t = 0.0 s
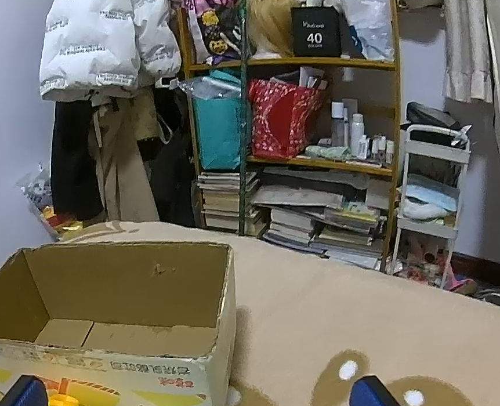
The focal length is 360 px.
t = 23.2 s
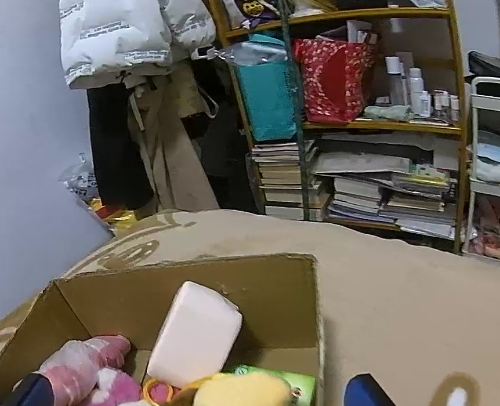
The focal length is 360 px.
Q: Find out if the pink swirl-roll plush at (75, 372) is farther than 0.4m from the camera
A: no
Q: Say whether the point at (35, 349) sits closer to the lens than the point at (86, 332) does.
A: yes
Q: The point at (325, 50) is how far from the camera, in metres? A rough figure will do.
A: About 0.93m from the camera.
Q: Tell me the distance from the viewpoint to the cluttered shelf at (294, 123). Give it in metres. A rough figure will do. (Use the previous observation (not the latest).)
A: 1.11m or so.
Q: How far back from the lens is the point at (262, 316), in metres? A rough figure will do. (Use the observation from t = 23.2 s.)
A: 0.29m.
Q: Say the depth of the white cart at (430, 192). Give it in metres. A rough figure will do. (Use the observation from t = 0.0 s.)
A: About 1.02m from the camera.
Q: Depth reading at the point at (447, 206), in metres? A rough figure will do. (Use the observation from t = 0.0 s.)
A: It's about 0.97m away.
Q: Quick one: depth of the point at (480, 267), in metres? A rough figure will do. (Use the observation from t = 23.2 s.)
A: The depth is 0.38m.
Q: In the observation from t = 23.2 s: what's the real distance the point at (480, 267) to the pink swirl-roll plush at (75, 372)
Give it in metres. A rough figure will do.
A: About 0.46m.
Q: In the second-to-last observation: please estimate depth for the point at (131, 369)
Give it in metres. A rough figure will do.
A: It's about 0.22m away.
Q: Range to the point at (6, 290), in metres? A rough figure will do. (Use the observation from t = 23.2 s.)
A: Roughly 1.06m from the viewpoint.
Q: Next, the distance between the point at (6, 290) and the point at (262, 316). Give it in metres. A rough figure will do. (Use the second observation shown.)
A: Somewhere around 1.20m.
